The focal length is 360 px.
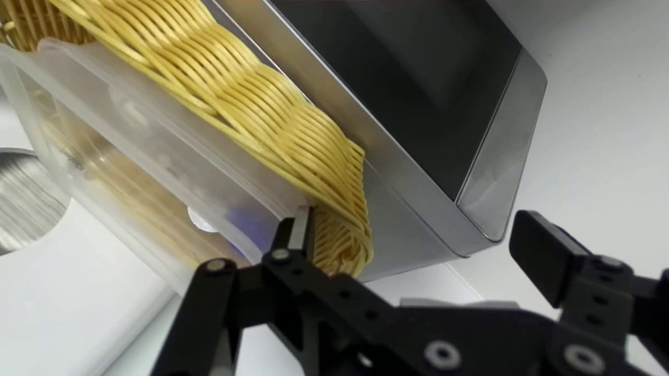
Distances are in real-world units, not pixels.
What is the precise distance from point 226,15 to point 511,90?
0.236m

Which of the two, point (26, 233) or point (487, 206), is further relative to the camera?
point (26, 233)

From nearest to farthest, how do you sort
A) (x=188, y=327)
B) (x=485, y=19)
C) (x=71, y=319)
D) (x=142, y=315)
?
(x=188, y=327)
(x=71, y=319)
(x=142, y=315)
(x=485, y=19)

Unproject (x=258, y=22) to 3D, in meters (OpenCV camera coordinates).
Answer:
(-0.037, -0.086, 0.185)

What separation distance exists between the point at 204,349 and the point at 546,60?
1.376ft

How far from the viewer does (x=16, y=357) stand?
0.764 feet

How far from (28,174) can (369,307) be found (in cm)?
30.3

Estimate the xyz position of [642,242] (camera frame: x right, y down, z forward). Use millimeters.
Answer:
(386, 67, 440)

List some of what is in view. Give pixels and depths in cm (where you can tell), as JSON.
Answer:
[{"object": "cropped microwave", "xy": [423, 109], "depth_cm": 22.0}, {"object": "wicker basket", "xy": [246, 100]}, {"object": "clear container", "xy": [172, 156]}]

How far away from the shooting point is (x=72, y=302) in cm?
25.8

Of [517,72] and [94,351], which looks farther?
[517,72]

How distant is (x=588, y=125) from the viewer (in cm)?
39.0

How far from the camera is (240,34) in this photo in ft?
0.631

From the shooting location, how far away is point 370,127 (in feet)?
0.632

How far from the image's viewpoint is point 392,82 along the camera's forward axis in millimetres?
213

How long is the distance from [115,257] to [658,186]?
54.4cm

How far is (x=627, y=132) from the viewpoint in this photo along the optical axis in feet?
1.233

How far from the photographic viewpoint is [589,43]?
0.344m
